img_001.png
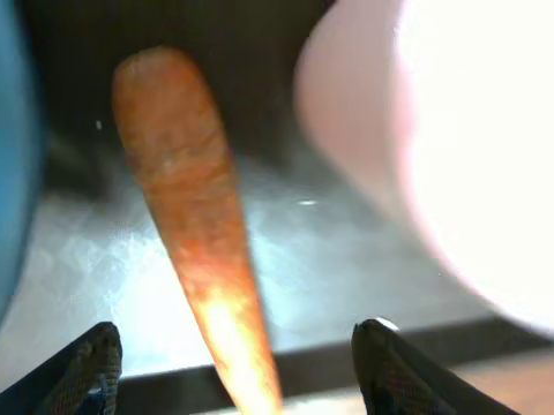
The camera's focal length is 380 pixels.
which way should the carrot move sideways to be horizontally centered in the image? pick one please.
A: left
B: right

B

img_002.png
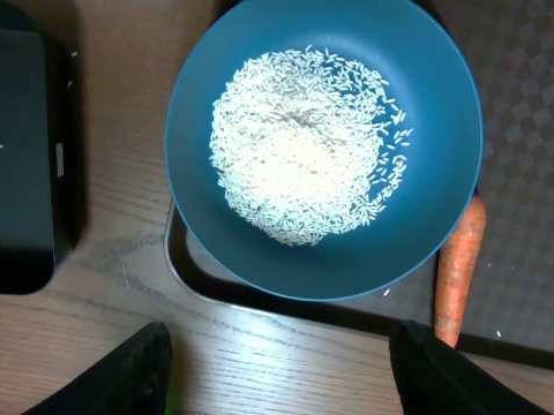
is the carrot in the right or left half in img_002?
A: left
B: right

B

